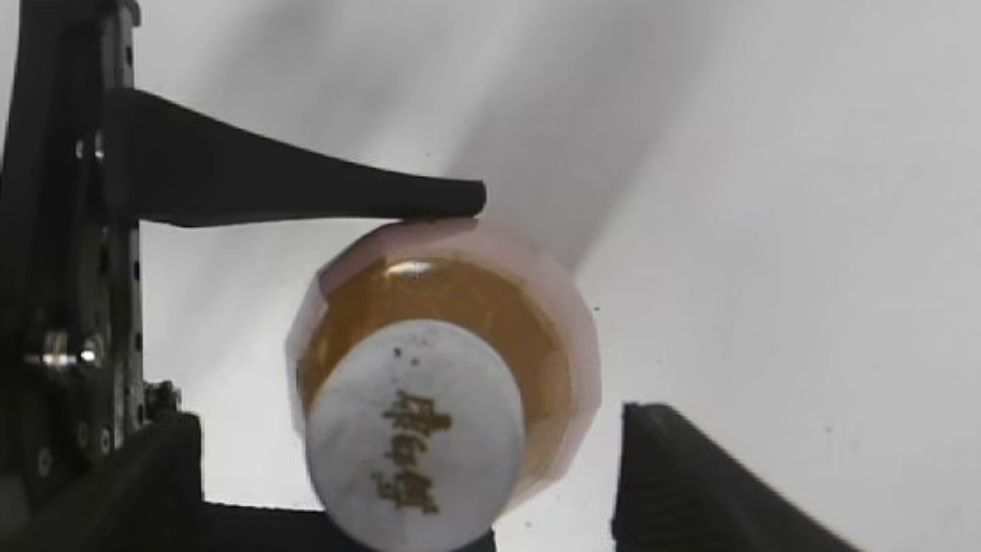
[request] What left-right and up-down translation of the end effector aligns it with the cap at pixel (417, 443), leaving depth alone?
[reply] Right by 0.001 metres, up by 0.007 metres.
